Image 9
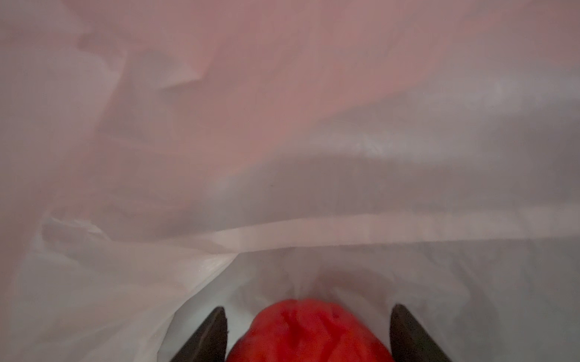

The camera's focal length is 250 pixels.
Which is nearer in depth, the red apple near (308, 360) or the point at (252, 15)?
red apple near (308, 360)
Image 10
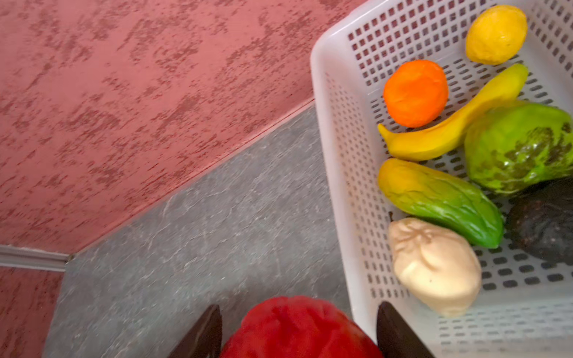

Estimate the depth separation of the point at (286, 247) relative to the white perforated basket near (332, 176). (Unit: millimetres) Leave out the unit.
124
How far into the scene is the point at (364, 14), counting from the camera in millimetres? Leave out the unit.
300
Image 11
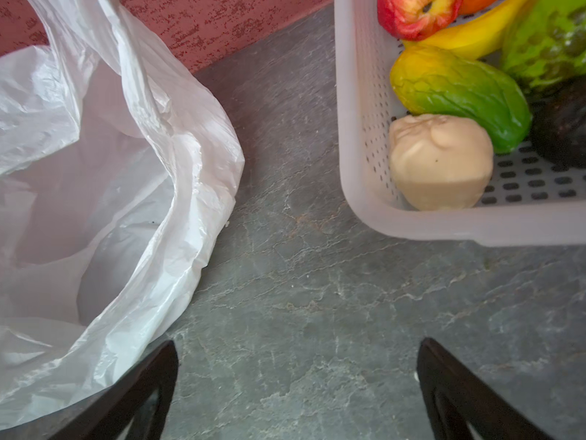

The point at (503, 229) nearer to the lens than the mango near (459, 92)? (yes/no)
Yes
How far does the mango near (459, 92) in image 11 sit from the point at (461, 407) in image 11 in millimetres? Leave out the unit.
205
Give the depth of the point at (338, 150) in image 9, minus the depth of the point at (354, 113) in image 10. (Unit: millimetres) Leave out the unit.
-214
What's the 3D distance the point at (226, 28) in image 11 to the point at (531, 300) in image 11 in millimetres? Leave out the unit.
500
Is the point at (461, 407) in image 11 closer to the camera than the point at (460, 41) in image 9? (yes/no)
Yes
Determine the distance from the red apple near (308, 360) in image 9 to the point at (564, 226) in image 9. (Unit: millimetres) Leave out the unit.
106
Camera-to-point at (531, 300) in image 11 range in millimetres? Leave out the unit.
179
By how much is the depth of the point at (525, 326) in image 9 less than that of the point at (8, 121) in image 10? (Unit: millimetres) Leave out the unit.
301
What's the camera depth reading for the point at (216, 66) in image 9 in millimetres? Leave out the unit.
171
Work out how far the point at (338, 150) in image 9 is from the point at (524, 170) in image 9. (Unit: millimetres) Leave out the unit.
78
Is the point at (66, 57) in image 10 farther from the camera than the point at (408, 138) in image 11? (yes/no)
Yes
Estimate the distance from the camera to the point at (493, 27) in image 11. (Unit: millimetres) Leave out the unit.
215
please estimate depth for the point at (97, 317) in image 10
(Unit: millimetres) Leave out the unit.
558
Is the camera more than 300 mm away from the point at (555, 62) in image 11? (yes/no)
No
